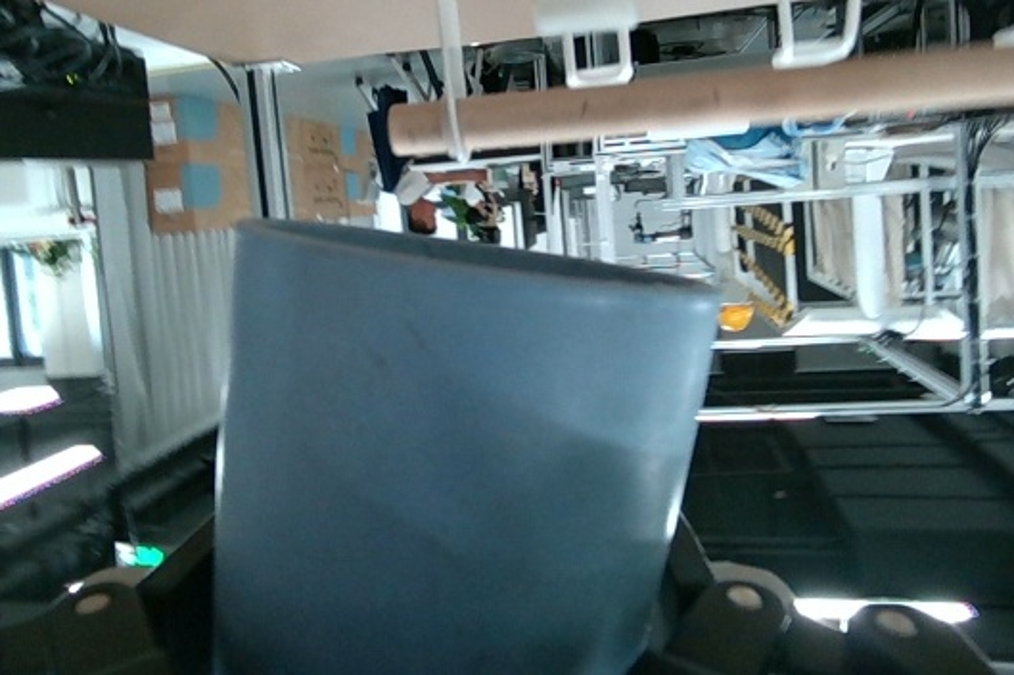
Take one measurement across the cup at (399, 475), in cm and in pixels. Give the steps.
Actual size ≈ 7.0 cm
Edges: (219, 459), (679, 500)
Size in the image = √((679 - 219)² + (500 - 459)²) = 462 px
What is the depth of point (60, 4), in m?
0.619
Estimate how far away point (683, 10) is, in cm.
81.1
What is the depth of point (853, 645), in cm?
10.1
